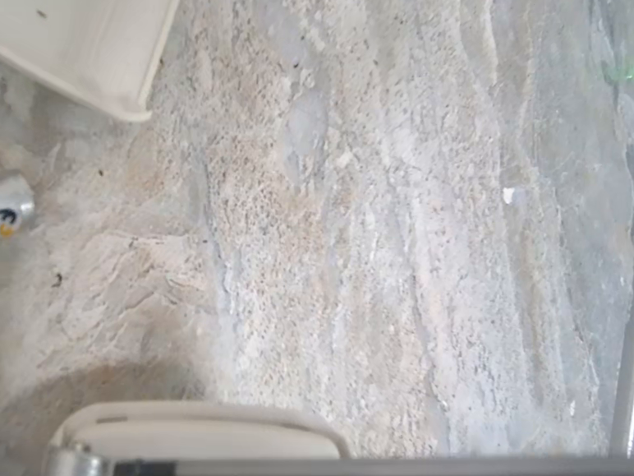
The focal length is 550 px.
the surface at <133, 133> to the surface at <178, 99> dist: 14 millimetres
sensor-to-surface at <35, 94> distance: 92 millimetres
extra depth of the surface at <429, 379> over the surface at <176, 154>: 62 millimetres
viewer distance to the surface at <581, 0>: 255 millimetres
